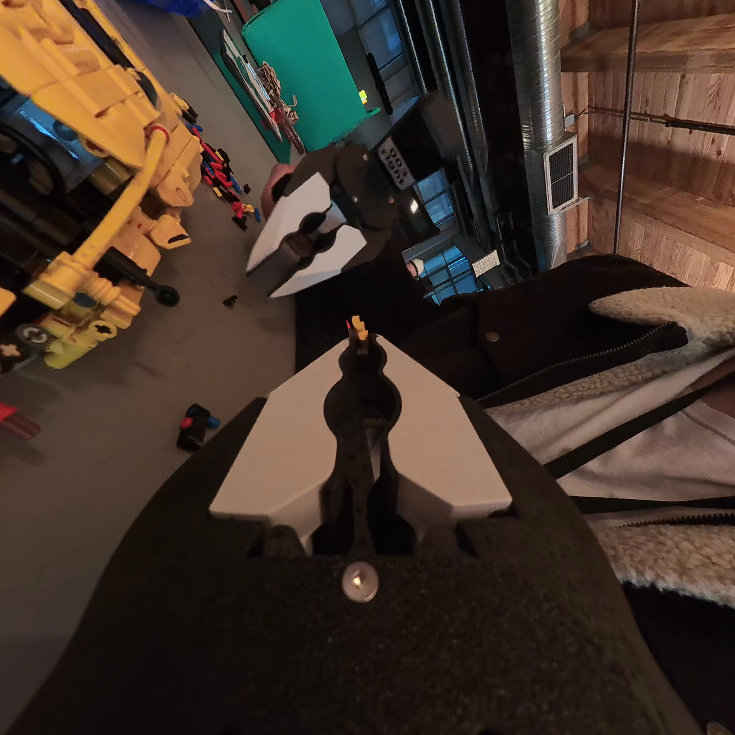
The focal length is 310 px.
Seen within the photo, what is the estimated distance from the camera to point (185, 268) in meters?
0.20

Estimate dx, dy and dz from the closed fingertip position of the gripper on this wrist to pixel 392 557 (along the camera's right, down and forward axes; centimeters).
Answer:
(0.4, 4.7, -10.0)

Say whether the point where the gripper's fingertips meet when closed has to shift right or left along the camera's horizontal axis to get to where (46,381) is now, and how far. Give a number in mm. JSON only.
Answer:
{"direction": "left", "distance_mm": 112}

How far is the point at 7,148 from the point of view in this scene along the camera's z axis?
89 mm

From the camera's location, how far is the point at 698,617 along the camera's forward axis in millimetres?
169

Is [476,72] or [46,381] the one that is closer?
[46,381]

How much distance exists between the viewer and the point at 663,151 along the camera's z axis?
288.2cm

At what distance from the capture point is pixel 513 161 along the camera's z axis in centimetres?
472.9

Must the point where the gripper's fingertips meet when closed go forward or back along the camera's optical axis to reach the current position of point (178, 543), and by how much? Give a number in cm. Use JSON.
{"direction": "back", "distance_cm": 9.4}

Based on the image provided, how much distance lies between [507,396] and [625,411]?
9.9 cm

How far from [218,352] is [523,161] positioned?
19.050 ft

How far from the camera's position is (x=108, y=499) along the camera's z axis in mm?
108

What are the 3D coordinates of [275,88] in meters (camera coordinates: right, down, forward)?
(-0.283, -0.858, 0.949)

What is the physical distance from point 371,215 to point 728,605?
1.124ft

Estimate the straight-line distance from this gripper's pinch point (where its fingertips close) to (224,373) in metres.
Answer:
0.10

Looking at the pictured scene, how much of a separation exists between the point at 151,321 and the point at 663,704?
0.20 metres

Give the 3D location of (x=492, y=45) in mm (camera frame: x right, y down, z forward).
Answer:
(1630, -4213, 4033)

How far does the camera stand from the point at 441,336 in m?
0.37

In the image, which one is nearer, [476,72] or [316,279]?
[316,279]

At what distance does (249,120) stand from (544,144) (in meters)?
3.78

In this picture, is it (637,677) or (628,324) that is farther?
(628,324)

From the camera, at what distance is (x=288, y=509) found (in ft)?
0.21

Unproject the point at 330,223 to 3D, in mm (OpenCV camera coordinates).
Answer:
(-34, -135, 289)

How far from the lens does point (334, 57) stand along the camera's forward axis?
1016 mm

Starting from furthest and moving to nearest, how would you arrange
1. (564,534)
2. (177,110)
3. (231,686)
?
(177,110), (564,534), (231,686)

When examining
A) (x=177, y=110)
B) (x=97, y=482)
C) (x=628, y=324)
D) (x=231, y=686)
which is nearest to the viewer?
(x=231, y=686)

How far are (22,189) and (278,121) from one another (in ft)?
3.14
